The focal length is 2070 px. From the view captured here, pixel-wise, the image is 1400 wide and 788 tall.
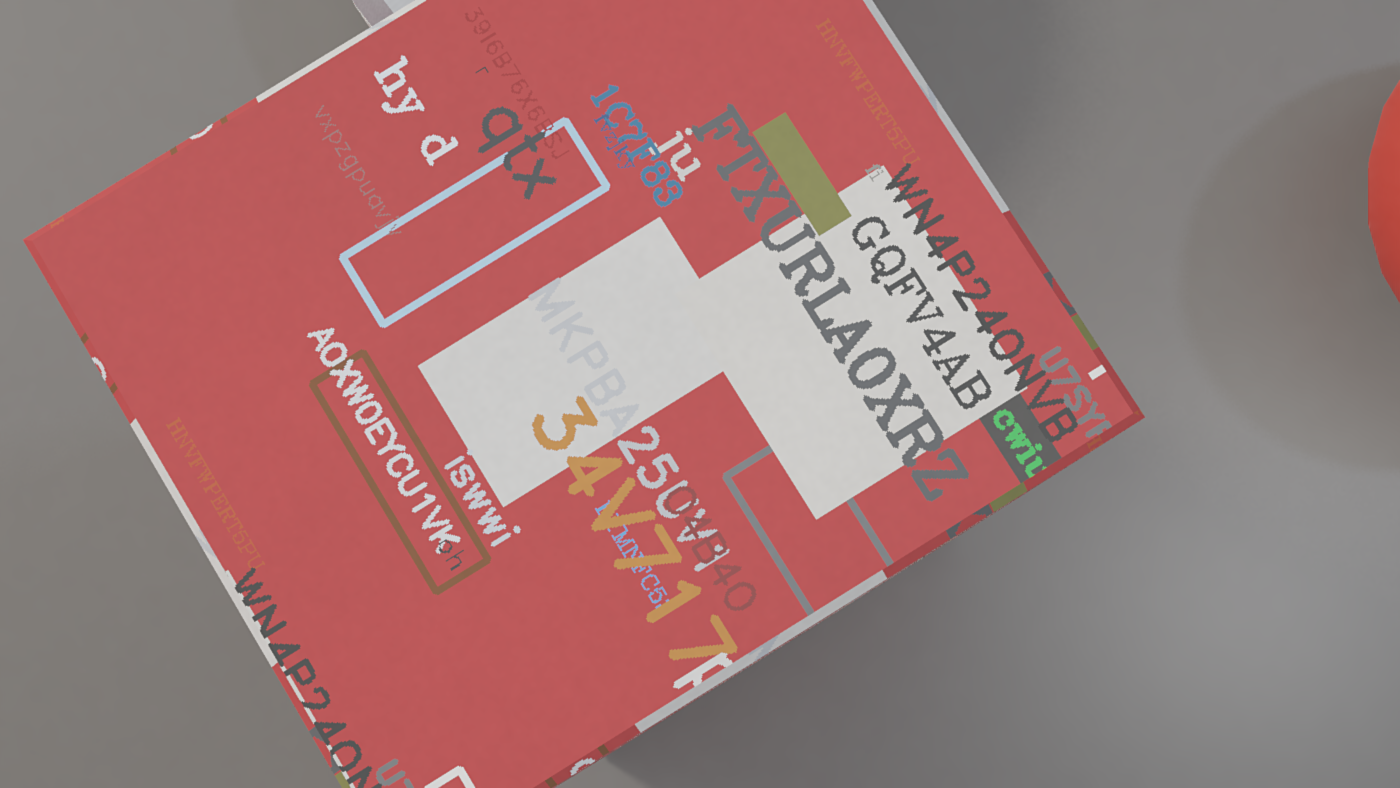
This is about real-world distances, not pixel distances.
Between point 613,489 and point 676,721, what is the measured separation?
190 millimetres

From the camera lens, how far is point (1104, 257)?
35.9cm

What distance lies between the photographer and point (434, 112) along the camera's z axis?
6.83 inches

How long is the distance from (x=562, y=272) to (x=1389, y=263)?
19.7cm

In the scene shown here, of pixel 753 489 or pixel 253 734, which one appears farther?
pixel 253 734

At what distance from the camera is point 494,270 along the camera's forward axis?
0.563 ft

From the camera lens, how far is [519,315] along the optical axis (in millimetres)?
171

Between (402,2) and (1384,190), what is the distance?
6.23 inches

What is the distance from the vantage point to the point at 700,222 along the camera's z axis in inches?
6.75

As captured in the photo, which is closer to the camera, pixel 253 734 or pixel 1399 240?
pixel 1399 240

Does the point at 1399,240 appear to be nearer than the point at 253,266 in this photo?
No

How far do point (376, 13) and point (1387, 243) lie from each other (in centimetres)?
16.5

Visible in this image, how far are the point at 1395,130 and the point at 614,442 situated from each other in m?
0.196

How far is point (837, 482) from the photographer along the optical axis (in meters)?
0.168

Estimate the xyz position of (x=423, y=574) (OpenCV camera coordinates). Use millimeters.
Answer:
(-23, 15, 169)

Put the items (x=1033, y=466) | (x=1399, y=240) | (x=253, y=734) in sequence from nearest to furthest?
(x=1033, y=466) < (x=1399, y=240) < (x=253, y=734)

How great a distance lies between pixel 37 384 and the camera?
0.364 m

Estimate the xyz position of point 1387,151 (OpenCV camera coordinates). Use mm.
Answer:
(107, -38, 322)

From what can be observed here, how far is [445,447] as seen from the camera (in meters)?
0.170

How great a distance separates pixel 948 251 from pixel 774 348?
0.054 ft

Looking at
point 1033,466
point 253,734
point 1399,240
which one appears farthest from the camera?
point 253,734

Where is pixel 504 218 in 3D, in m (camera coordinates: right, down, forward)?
(-0.016, -0.015, 0.172)

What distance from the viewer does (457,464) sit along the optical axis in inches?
6.68
